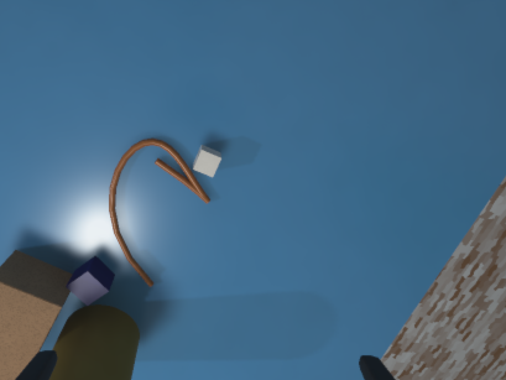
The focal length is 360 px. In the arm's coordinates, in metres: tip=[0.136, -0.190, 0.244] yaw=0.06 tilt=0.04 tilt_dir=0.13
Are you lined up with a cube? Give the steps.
Cube: at (207, 161)
Going straight down, the gripper lands at: (202, 167)
Gap right in the image ≈ 0.004 m
Gap up in the image ≈ 0.012 m
Image right, in the arm's axes = (cos(yaw), sin(yaw)) = (cos(0.06), sin(0.06)) = (0.998, 0.060)
Image up, in the arm's axes = (-sin(yaw), cos(yaw)) = (-0.060, 0.998)
Move = gap right · image right + gap up · image up = 0.004 · (0.998, 0.060) + 0.012 · (-0.060, 0.998) = (0.003, 0.012) m
Target = tip + move = (0.136, -0.190) + (0.003, 0.012) = (0.139, -0.178) m
Length of the move = √(0.003² + 0.012²) = 0.012 m
Lined up (within 0.02 m)? 0.012 < 0.02, so yes
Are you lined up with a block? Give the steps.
Block: at (90, 281)
Going straight down, the gripper lands at: (202, 167)
Gap right in the image ≈ -0.109 m
Gap up in the image ≈ -0.107 m
Image right, in the arm's axes = (cos(yaw), sin(yaw)) = (cos(0.06), sin(0.06)) = (0.998, 0.060)
Image up, in the arm's axes = (-sin(yaw), cos(yaw)) = (-0.060, 0.998)
Move = gap right · image right + gap up · image up = -0.109 · (0.998, 0.060) + (-0.107) · (-0.060, 0.998) = (-0.102, -0.113) m
Target = tip + move = (0.136, -0.190) + (-0.102, -0.113) = (0.034, -0.303) m
Length of the move = √((-0.102)² + (-0.113)²) = 0.152 m
Lined up (within 0.02 m)? 0.152 ≥ 0.02, so no
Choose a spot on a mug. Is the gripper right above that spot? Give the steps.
Mug: at (90, 368)
Going straight down, the gripper lands at: (202, 167)
Gap right in the image ≈ -0.100 m
Gap up in the image ≈ -0.161 m
Image right, in the arm's axes = (cos(yaw), sin(yaw)) = (cos(0.06), sin(0.06)) = (0.998, 0.060)
Image up, in the arm's axes = (-sin(yaw), cos(yaw)) = (-0.060, 0.998)
Move = gap right · image right + gap up · image up = -0.100 · (0.998, 0.060) + (-0.161) · (-0.060, 0.998) = (-0.090, -0.167) m
Target = tip + move = (0.136, -0.190) + (-0.090, -0.167) = (0.046, -0.357) m
Length of the move = √((-0.090)² + (-0.167)²) = 0.190 m
Lined up (within 0.02 m)? 0.190 ≥ 0.02, so no
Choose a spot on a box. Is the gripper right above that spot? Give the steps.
Box: at (14, 317)
Going straight down, the gripper lands at: (202, 167)
Gap right in the image ≈ -0.177 m
Gap up in the image ≈ -0.133 m
Image right, in the arm's axes = (cos(yaw), sin(yaw)) = (cos(0.06), sin(0.06)) = (0.998, 0.060)
Image up, in the arm's axes = (-sin(yaw), cos(yaw)) = (-0.060, 0.998)
Move = gap right · image right + gap up · image up = -0.177 · (0.998, 0.060) + (-0.133) · (-0.060, 0.998) = (-0.169, -0.143) m
Target = tip + move = (0.136, -0.190) + (-0.169, -0.143) = (-0.033, -0.333) m
Length of the move = √((-0.169)² + (-0.143)²) = 0.221 m
Lined up (within 0.02 m)? 0.221 ≥ 0.02, so no
